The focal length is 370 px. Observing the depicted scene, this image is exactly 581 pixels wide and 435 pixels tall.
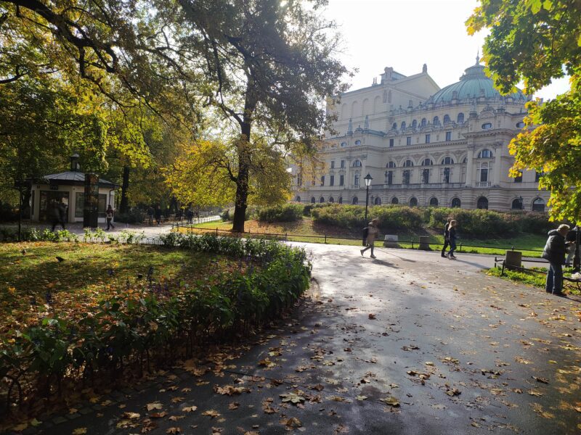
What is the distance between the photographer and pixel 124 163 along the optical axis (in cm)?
3266

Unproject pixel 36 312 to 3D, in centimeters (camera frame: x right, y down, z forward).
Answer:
(-434, 163, 632)

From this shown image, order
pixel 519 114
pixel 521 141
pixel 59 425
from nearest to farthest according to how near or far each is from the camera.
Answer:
pixel 59 425 → pixel 521 141 → pixel 519 114

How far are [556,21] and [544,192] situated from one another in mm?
62128

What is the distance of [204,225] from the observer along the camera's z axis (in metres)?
40.8

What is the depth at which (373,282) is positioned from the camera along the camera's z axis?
11.3 m

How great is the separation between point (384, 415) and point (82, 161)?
2093 centimetres

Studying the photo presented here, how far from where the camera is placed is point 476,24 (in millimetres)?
8031

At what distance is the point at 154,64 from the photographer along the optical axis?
42.8 feet

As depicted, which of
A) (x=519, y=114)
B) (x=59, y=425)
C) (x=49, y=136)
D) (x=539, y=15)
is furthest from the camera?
(x=519, y=114)

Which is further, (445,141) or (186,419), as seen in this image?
(445,141)

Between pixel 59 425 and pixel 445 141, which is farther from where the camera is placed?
pixel 445 141

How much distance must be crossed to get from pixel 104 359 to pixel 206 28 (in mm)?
7808

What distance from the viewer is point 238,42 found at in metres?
10.8

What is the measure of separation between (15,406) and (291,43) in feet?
42.4

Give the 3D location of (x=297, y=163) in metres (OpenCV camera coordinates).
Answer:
(0.46, -3.57, 24.38)

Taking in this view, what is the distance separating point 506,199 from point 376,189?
23.5m

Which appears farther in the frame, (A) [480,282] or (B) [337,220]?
(B) [337,220]

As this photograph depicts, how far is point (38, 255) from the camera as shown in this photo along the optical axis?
1192 centimetres

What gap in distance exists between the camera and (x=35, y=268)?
9.92 m

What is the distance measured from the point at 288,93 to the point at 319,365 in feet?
28.8

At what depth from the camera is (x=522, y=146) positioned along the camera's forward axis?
33.7 feet

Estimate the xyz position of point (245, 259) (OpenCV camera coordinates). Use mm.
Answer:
(-1658, 1526, 13492)
